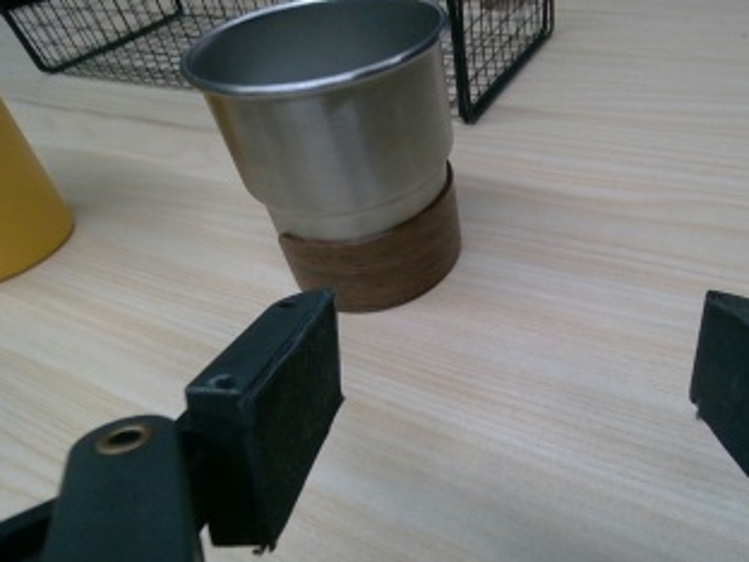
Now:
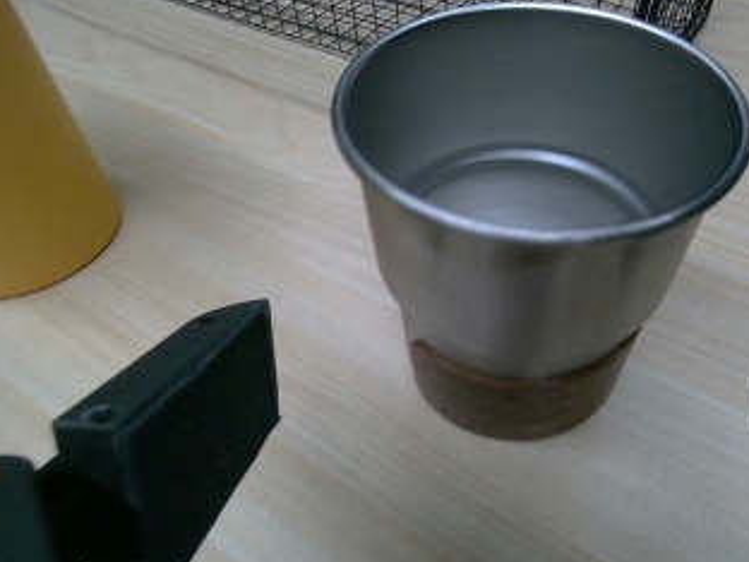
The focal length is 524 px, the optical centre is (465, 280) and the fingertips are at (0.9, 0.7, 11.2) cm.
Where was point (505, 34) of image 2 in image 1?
[307, 17]
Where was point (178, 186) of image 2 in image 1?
[121, 199]
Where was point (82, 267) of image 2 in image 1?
[42, 260]
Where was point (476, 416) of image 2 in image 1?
[336, 290]
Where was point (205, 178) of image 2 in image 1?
[142, 191]
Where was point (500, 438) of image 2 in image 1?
[362, 310]
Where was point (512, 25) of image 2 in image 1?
[313, 12]
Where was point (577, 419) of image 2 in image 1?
[421, 281]
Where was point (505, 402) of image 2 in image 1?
[344, 264]
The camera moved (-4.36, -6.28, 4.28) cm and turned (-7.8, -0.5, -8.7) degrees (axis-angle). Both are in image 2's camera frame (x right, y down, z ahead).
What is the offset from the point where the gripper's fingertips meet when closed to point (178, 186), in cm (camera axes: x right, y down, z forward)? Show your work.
Match in image 1: (121, 199)
Lens distortion: small
With the camera's turn undone = (121, 199) rotated by (7.8, 0.5, 8.7) degrees = (137, 72)
Disparity in y = 72 - 186 = -114 px
Pixels from centre = 72 - 280 = -208 px
Depth = (focal length * move down - pixels from centre * move ahead) / disparity = (524 * (-6.28) - (-208) * 4.28) / (-114) = (-3290.72 - (-890.24)) / (-114) = -2400.48 / (-114) = 21.1 cm
Right of the camera = (x - centre x) * depth / focal length = (178 - 465) * 21.1 / 524 = -11.6 cm
Down from the camera = (y - centre y) * depth / focal length = (186 - 280) * 21.1 / 524 = -3.8 cm
Offset = (right, down, depth) - fingertips = (-11.6, -3.8, 21.1) - (0.9, 0.7, 11.2) = (-12.5, -4.5, 9.9) cm
Between the fingers? no
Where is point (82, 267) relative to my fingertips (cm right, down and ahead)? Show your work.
Match in image 1: (42, 260)
Lens distortion: small
With the camera's turn undone = (42, 260) rotated by (7.8, 0.5, 8.7) degrees = (53, 123)
Disparity in y = 123 - 267 = -144 px
Pixels from centre = 123 - 280 = -157 px
Depth = (focal length * move down - pixels from centre * move ahead) / disparity = (524 * (-6.28) - (-157) * 4.28) / (-144) = (-3290.72 - (-671.96)) / (-144) = -2618.76 / (-144) = 18.2 cm
Right of the camera = (x - centre x) * depth / focal length = (82 - 465) * 18.2 / 524 = -13.3 cm
Down from the camera = (y - centre y) * depth / focal length = (267 - 280) * 18.2 / 524 = -0.5 cm
Offset = (right, down, depth) - fingertips = (-13.3, -0.5, 18.2) - (0.9, 0.7, 11.2) = (-14.2, -1.2, 7.0) cm
Between the fingers? no
